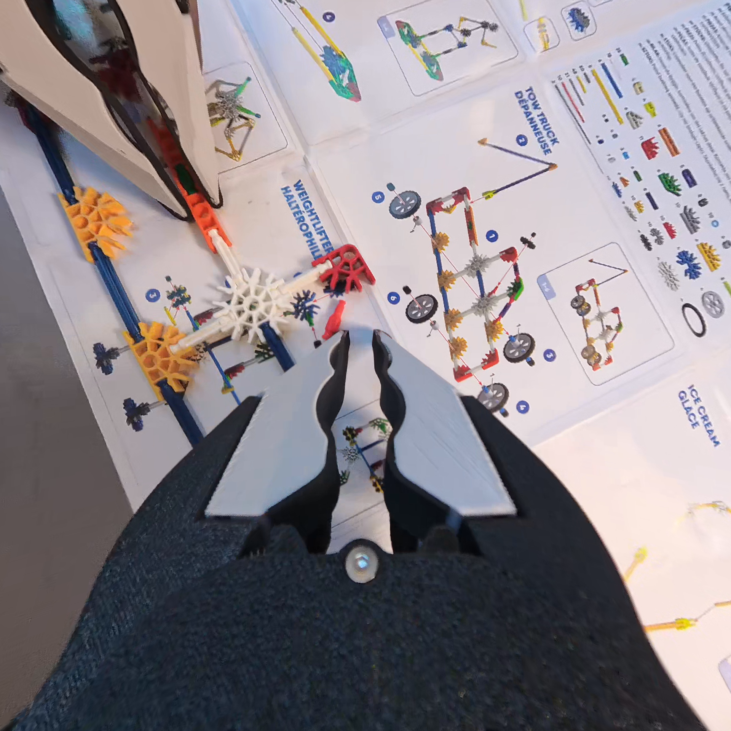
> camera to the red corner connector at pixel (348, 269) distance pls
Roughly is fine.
16 cm
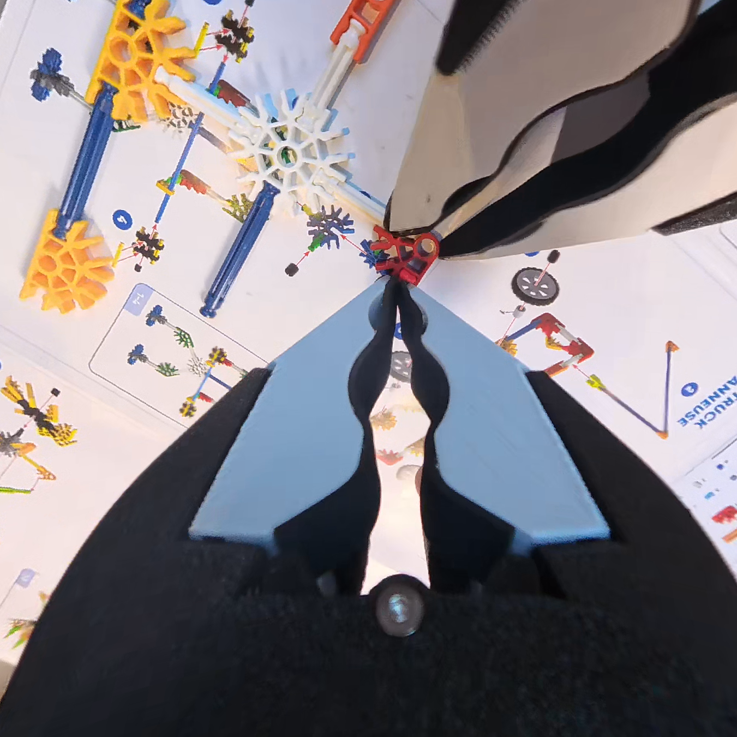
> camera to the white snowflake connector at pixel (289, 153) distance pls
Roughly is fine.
14 cm
